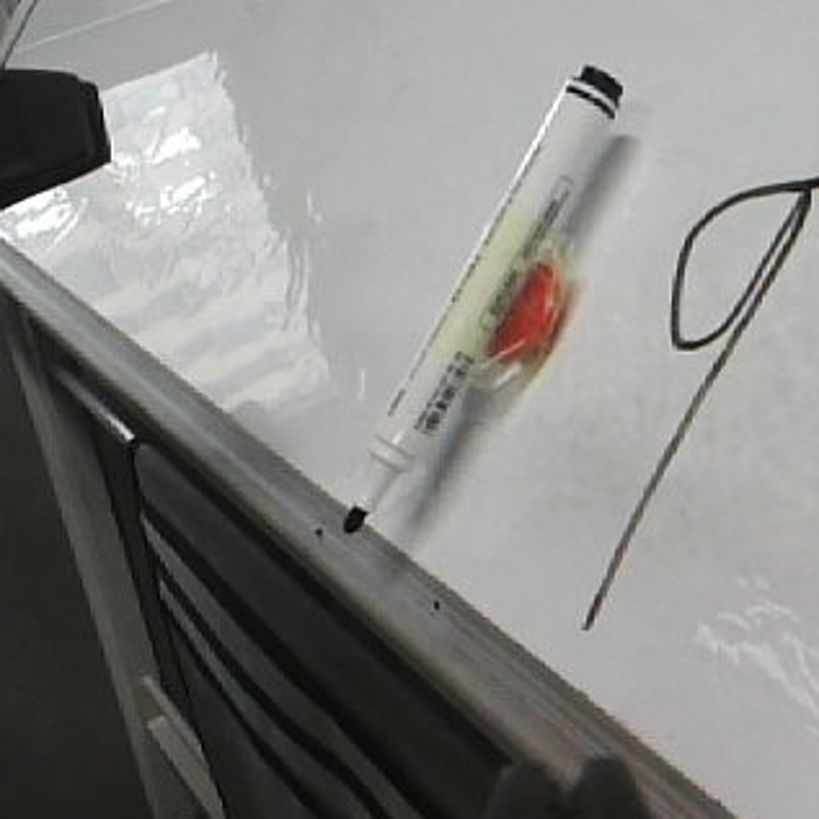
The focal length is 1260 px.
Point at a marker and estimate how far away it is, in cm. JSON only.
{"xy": [533, 215], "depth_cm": 32.8}
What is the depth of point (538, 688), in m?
0.300
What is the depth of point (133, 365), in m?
0.519
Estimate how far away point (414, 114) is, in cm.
42.4
